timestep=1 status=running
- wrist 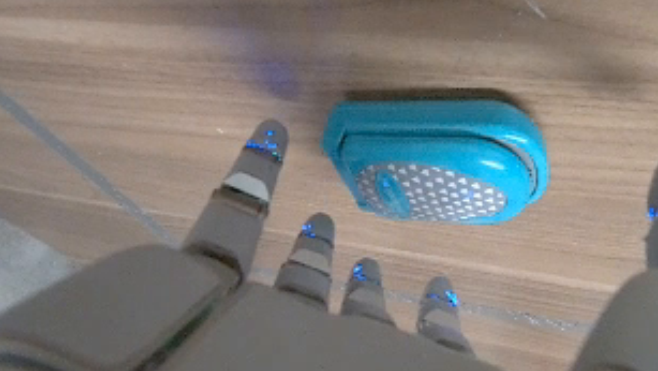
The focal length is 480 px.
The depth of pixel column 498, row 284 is 305 mm.
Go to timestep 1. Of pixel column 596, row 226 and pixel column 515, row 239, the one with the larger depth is pixel column 515, row 239.
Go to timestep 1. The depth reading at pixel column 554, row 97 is 158 mm.
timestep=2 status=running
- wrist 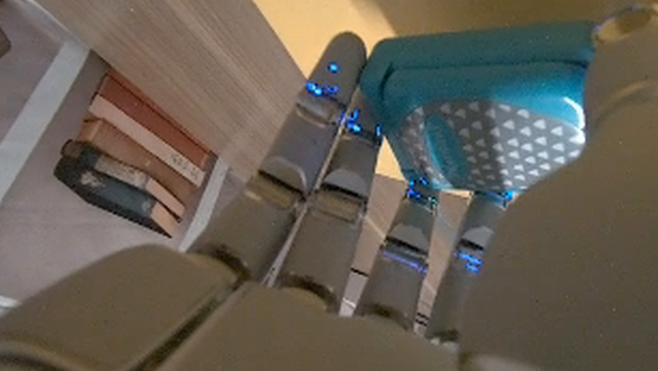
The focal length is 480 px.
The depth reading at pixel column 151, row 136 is 448 mm.
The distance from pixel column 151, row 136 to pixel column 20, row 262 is 132 mm.
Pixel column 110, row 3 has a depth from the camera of 313 mm.
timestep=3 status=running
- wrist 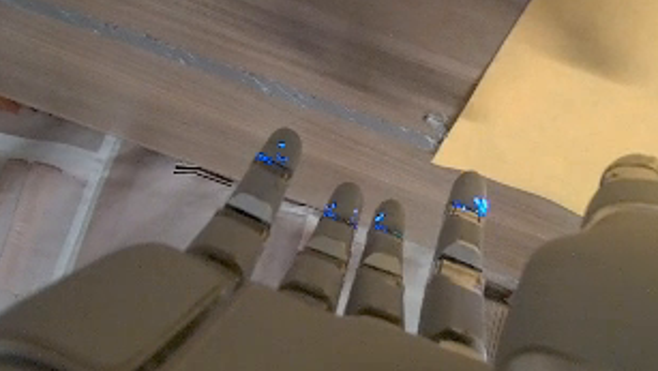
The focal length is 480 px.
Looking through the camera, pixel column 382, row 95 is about 237 mm away.
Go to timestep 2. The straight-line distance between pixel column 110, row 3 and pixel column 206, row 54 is 61 mm.
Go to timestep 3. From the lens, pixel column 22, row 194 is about 548 mm away.
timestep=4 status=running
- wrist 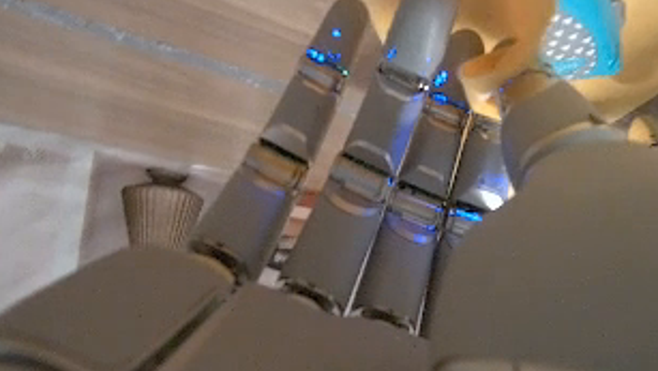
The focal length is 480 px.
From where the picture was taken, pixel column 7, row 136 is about 477 mm away.
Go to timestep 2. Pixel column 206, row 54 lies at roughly 310 mm from the camera.
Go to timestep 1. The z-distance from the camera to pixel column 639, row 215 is 197 mm.
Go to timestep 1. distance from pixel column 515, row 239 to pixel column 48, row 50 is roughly 240 mm
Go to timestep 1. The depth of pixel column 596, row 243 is 228 mm.
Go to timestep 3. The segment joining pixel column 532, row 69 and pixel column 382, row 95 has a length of 80 mm.
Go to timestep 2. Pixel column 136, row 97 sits 436 mm from the camera.
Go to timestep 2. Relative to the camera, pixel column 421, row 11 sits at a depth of 177 mm.
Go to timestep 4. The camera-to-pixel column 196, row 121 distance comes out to 400 mm.
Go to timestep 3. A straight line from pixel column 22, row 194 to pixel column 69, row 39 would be 284 mm long.
